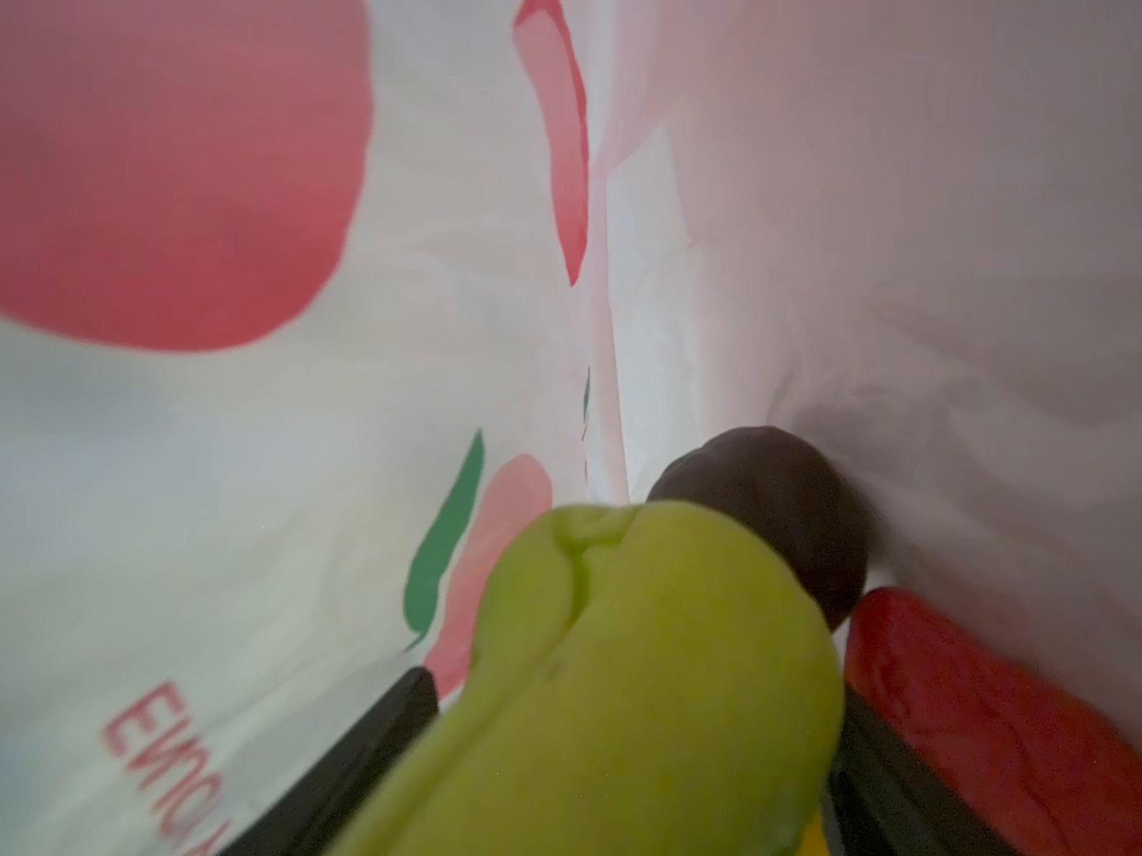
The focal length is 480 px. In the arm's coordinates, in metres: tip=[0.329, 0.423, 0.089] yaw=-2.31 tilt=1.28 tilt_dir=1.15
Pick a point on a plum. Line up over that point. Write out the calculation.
Plum: pixel (776, 511)
Going straight down, the gripper lands at: (930, 575)
Gap right in the picture ~ -0.023 m
Gap up in the picture ~ 0.005 m
Picture right, in the arm's axes = (cos(yaw), sin(yaw)) = (cos(-2.31), sin(-2.31)) = (-0.674, -0.739)
Picture up, in the arm's axes = (-sin(yaw), cos(yaw)) = (0.739, -0.674)
Move = gap right * picture right + gap up * picture up = -0.023 * (-0.674, -0.739) + 0.005 * (0.739, -0.674) = (0.019, 0.014) m
Goal = tip + move = (0.329, 0.423) + (0.019, 0.014) = (0.348, 0.437) m
Length of the move = sqrt(0.019**2 + 0.014**2) = 0.024 m
Lined up before the move (within 0.02 m)? 0.024 >= 0.02, so no
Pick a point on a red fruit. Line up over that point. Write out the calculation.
Red fruit: pixel (997, 726)
Going straight down, the gripper lands at: (930, 575)
Gap right in the picture ~ 0.028 m
Gap up in the picture ~ 0.005 m (as if seen from straight overhead; perspective puts the point's pixel below the landing spot)
Picture right, in the arm's axes = (cos(yaw), sin(yaw)) = (cos(-2.31), sin(-2.31)) = (-0.674, -0.739)
Picture up, in the arm's axes = (-sin(yaw), cos(yaw)) = (0.739, -0.674)
Move = gap right * picture right + gap up * picture up = 0.028 * (-0.674, -0.739) + 0.005 * (0.739, -0.674) = (-0.015, -0.024) m
Goal = tip + move = (0.329, 0.423) + (-0.015, -0.024) = (0.314, 0.399) m
Length of the move = sqrt((-0.015)**2 + (-0.024)**2) = 0.028 m
Lined up before the move (within 0.02 m)? 0.028 >= 0.02, so no
